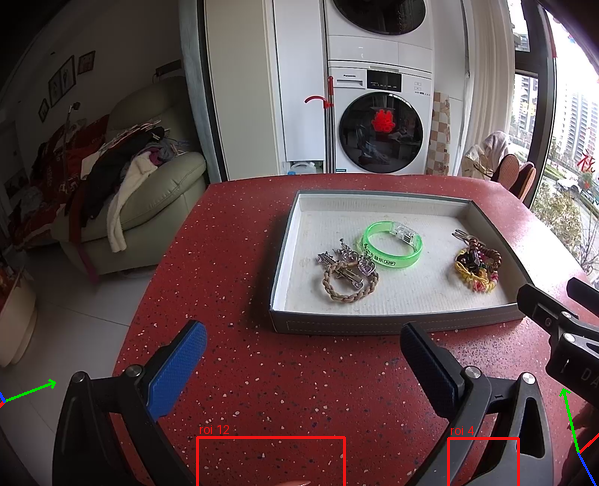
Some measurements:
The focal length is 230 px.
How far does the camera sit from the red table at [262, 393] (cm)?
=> approx. 15.7 centimeters
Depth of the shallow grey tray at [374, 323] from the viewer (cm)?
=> approx. 17.1 centimeters
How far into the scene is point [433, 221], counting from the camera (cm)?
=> approx. 30.9 centimeters
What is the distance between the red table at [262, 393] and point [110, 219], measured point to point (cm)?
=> approx. 95.9 centimeters
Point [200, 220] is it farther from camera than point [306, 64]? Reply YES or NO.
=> NO
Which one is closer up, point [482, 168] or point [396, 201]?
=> point [396, 201]
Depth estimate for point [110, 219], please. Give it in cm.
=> approx. 69.4 centimeters
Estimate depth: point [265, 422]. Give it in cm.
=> approx. 13.8 centimeters
